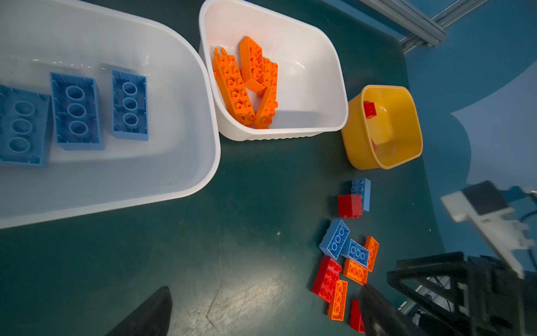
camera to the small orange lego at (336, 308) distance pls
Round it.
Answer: 34 centimeters
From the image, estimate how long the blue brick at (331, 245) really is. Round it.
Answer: 7 centimeters
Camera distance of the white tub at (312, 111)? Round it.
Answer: 37 centimeters
